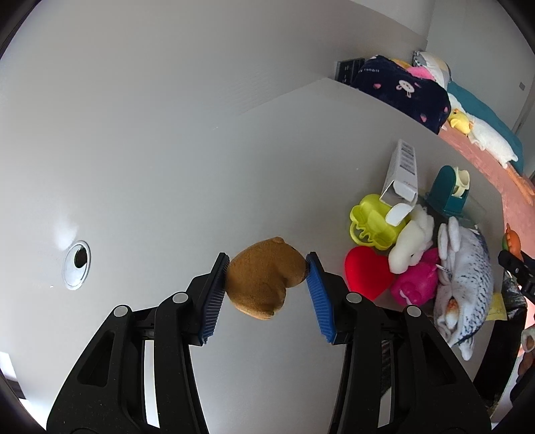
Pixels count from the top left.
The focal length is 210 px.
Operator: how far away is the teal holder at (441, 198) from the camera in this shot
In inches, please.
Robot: 6.7 in
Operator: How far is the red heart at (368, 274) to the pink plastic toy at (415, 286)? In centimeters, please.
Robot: 4.2 cm
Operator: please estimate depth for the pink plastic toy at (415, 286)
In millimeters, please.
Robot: 124 mm
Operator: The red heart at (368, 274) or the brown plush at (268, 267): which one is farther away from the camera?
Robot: the red heart
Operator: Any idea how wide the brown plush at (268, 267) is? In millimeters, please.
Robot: 43 mm
